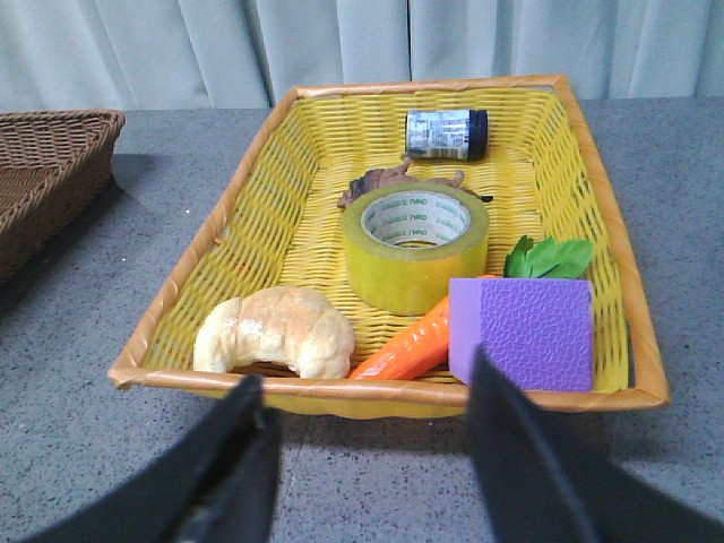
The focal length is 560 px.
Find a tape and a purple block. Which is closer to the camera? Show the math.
Tape: pixel (415, 236), depth ≈ 47.2 cm
Purple block: pixel (532, 322), depth ≈ 29.0 cm
Compare the depths: 29.0 < 47.2
Closer: purple block
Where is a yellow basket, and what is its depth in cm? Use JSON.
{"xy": [273, 232], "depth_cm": 48.0}
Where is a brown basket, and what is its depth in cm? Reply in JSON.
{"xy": [57, 153], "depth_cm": 64.1}
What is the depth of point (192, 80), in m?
0.759
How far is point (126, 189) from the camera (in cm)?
61.4
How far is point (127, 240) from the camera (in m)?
0.533
